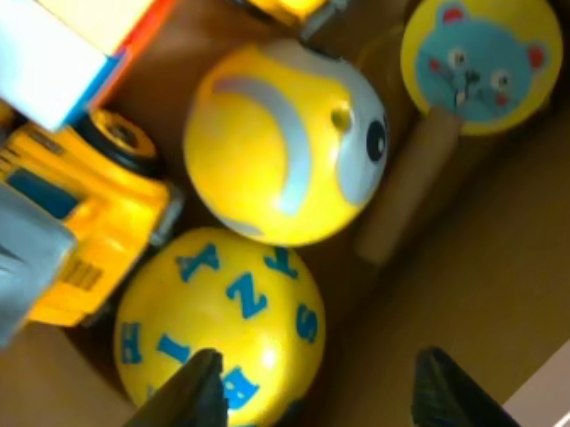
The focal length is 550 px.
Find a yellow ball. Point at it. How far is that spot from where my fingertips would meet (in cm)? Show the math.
Where the fingertips would meet: at (318, 377), depth ≈ 9.5 cm
Yellow ball: at (223, 297), depth ≈ 15.1 cm
Forward = object depth − fingertip depth = 15.1 − 9.5 = 5.6 cm
Right of the fingertips ≈ -2.7 cm
Down from the fingertips ≈ -0.2 cm
Distance = √(forward² + right² + down²) = √(5.6² + (-2.7)² + (-0.2)²) = 6.2 cm
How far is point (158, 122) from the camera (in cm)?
18.4
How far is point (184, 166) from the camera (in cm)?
18.7
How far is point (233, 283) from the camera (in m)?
0.152
